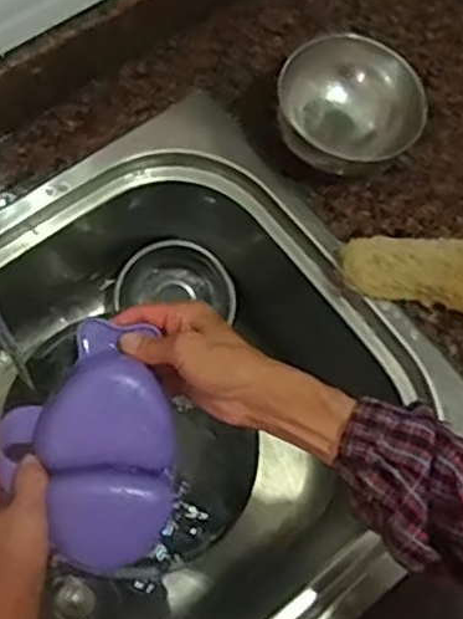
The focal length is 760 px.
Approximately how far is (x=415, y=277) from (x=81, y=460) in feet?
1.035

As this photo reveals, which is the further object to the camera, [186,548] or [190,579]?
[190,579]

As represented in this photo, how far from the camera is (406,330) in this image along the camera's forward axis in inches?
26.19

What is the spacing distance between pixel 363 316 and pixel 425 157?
0.166 meters

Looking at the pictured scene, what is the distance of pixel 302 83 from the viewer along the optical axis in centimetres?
66.7

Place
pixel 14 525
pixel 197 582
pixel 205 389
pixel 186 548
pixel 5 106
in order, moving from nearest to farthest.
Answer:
pixel 14 525
pixel 205 389
pixel 5 106
pixel 186 548
pixel 197 582

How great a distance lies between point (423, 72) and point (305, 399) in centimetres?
41.5

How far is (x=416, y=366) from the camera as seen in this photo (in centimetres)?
66.3

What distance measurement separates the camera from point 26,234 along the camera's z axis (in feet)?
2.152

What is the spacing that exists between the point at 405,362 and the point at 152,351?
247mm

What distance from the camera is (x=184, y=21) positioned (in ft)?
2.304

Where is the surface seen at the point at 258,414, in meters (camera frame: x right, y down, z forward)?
(0.016, 0.066, 0.502)

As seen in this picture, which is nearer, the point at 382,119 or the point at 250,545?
the point at 382,119

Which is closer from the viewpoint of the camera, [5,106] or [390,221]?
[5,106]

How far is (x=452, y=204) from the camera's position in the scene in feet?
2.319

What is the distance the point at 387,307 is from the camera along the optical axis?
669 millimetres

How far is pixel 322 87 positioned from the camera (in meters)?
0.672

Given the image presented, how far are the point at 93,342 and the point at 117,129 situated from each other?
0.242m

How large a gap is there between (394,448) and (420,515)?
0.038m

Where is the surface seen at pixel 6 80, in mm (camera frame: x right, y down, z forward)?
(-181, -185, 586)

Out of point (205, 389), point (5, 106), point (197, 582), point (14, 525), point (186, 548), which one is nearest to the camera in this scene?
point (14, 525)

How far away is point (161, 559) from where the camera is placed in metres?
0.677

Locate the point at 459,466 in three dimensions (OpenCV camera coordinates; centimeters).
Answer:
(12.3, 8.4, 44.9)
